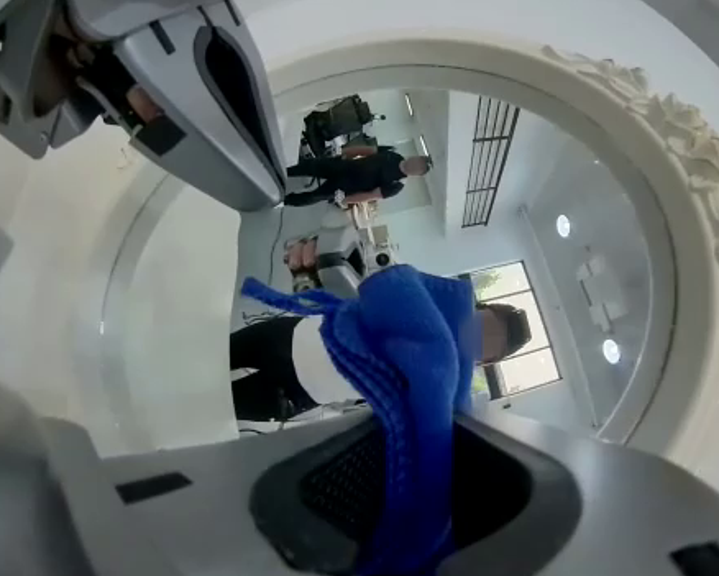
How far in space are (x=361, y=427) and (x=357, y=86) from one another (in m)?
0.346

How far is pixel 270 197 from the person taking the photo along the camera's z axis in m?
0.127

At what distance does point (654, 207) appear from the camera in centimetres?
9.7

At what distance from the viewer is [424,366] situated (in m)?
0.085

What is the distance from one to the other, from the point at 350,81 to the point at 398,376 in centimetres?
33.0

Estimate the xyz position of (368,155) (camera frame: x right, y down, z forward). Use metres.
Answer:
(0.045, -1.382, 2.415)

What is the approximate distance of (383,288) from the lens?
0.324 ft

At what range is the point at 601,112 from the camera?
11.9cm

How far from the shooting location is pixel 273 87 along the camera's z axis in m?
0.262

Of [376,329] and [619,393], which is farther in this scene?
[619,393]

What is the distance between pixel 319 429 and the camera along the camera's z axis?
8.5 cm

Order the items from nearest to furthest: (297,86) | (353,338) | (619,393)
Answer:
(353,338)
(297,86)
(619,393)

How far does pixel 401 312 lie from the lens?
3.70 inches

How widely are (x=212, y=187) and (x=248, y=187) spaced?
1.6cm

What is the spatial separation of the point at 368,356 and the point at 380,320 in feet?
0.050

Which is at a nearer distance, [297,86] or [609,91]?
[609,91]

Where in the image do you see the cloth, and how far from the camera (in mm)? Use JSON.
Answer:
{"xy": [409, 343], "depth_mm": 90}

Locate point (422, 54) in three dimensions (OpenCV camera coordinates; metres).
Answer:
(0.053, -0.256, 0.203)
